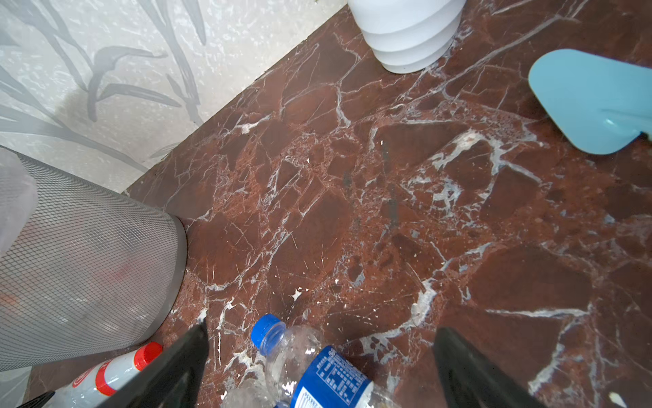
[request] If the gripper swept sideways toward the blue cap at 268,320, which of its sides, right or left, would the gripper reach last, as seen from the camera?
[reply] Left.
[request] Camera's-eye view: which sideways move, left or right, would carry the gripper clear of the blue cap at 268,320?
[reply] Right.
